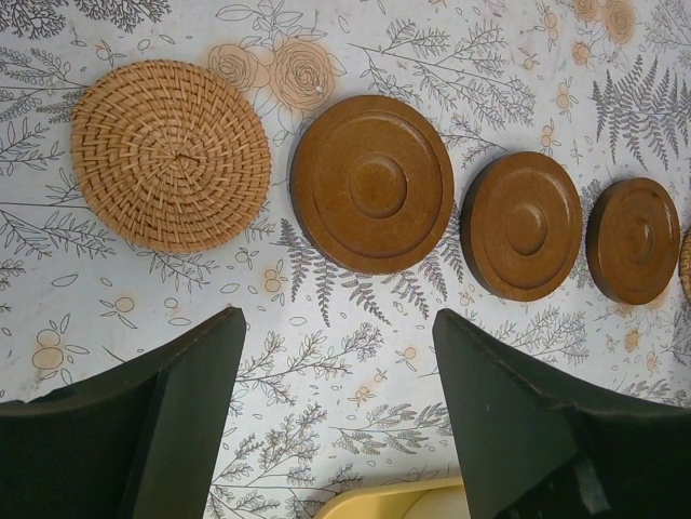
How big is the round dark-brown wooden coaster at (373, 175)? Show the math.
True span: about 10.6 cm
Edges: (371, 96), (371, 273)
Span in the image = 273 - 96 = 177 px
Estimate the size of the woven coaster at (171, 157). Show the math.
True span: about 9.5 cm
Edges: (71, 156), (269, 156)
Span in the image = 269 - 71 = 198 px
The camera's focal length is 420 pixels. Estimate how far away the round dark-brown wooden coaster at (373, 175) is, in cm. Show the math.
Depth = focal length * true span / span in the image = 420 * 10.6 / 177 = 25.2 cm
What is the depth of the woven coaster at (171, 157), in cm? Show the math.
Depth = focal length * true span / span in the image = 420 * 9.5 / 198 = 20.2 cm
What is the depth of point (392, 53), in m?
0.27
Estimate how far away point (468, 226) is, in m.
0.29
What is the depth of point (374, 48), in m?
0.26
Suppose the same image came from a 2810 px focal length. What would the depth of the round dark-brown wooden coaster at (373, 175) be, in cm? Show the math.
Depth = focal length * true span / span in the image = 2810 * 10.6 / 177 = 168.3 cm
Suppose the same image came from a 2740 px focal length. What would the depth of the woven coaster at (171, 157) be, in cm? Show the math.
Depth = focal length * true span / span in the image = 2740 * 9.5 / 198 = 131.5 cm
